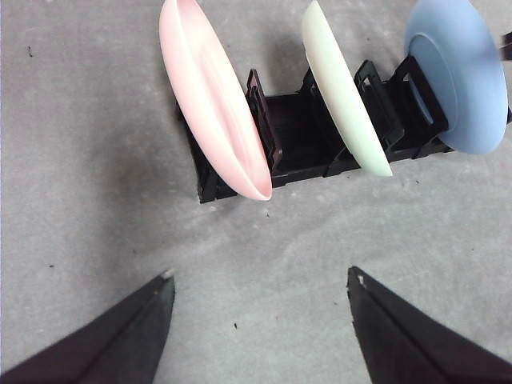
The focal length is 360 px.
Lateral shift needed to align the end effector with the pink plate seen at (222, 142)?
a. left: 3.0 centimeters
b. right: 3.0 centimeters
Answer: a
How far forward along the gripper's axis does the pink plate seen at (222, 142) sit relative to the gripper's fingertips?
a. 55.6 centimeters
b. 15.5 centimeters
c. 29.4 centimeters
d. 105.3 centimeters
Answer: b
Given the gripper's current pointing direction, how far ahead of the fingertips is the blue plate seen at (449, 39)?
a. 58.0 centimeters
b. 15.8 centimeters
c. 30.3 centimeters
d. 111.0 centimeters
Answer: c
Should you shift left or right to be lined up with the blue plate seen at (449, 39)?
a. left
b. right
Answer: b
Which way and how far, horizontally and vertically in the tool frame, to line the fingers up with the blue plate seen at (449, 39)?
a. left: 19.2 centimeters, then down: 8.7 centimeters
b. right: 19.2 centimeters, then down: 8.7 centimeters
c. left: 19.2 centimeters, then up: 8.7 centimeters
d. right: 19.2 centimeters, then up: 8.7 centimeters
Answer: d
